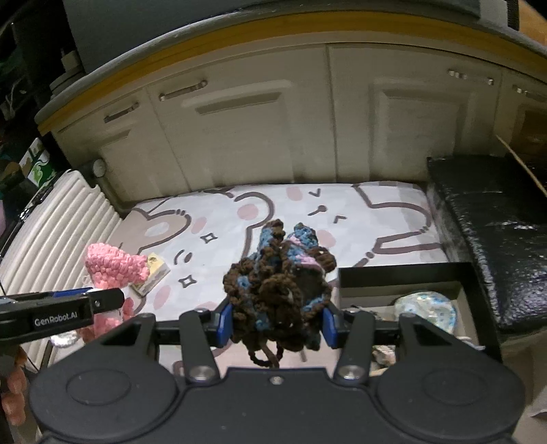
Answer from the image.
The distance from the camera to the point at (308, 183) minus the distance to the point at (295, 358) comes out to 23.4 centimetres.
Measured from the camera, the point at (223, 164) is 53.5 centimetres away.
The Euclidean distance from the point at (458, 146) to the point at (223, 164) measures 51.3 centimetres.
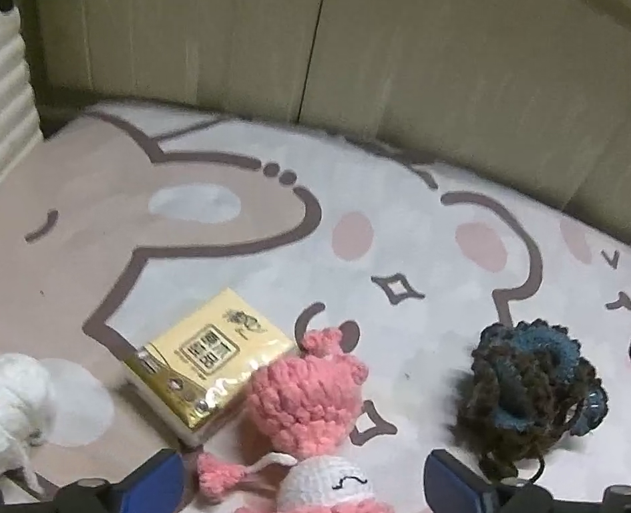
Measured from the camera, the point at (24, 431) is 19.3 centimetres away.
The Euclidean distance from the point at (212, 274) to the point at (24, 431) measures 15.1 centimetres.
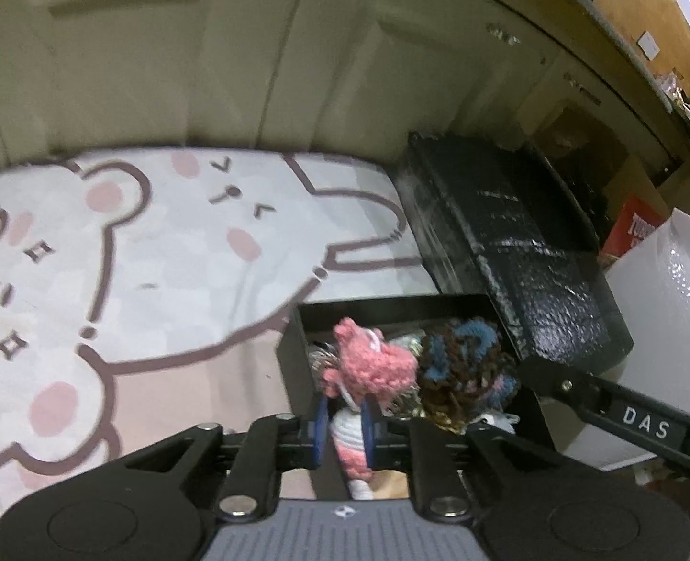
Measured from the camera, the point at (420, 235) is 43.6 centimetres away.
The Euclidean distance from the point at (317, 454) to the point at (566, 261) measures 42.2 centimetres.
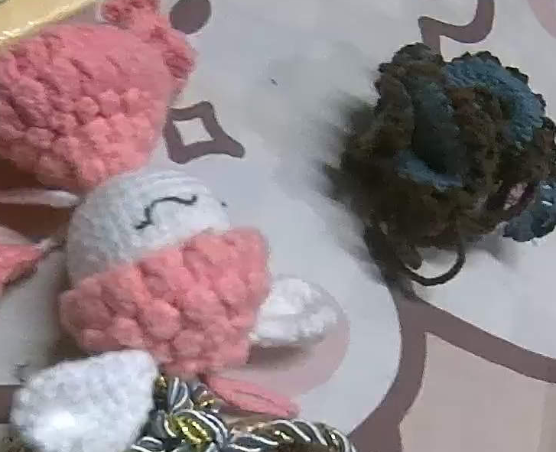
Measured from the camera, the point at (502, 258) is 24.3 centimetres away.
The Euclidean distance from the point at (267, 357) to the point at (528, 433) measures 12.8 centimetres.
